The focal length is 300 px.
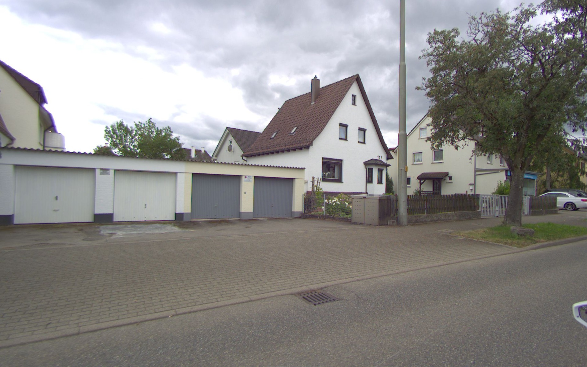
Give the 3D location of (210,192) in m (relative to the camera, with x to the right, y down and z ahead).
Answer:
(-4.17, 0.33, 14.70)

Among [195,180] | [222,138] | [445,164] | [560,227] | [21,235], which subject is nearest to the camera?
[21,235]

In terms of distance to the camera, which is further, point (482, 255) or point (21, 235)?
point (21, 235)

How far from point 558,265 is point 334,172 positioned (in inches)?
661

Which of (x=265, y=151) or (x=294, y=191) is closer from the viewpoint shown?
(x=294, y=191)

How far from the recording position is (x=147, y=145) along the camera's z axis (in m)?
33.4

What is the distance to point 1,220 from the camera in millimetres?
10654

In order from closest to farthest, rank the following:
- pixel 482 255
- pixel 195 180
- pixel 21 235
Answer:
pixel 482 255, pixel 21 235, pixel 195 180

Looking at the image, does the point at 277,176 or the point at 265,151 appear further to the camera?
the point at 265,151

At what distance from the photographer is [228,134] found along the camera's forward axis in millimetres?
40654

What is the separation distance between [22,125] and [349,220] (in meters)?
20.9

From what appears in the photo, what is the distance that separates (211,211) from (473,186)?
2536 cm

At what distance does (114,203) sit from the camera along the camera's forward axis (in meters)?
12.6

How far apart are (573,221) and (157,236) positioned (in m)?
18.0

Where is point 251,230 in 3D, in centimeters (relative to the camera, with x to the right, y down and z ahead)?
(-138, 136, 942)

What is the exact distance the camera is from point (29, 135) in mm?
19061

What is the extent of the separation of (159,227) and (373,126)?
1857 centimetres

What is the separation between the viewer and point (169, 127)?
45798 mm

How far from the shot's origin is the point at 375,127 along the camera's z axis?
24.6 m

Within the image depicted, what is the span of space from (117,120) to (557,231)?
50.4 m

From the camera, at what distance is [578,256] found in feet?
23.5

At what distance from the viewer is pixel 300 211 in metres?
16.7

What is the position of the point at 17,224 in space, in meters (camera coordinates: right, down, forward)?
(-9.72, 1.28, 10.53)
